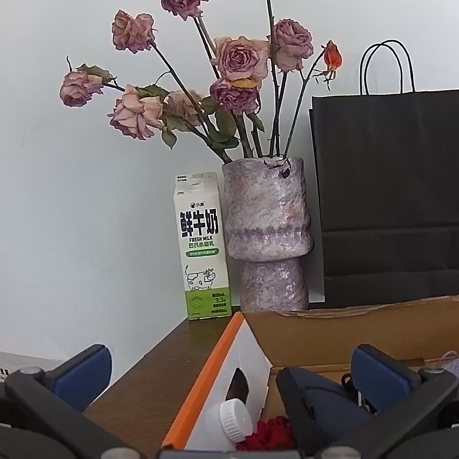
Which side of the image is free of the cardboard box at 415,332, right or left?
left
In a left-to-right scan of the image, is the black paper bag at 399,162 met before or after the midpoint?
after
The cardboard box at 415,332 never gets reached by a sideways scan starting at the image centre if the scan goes which way, right or left?
left
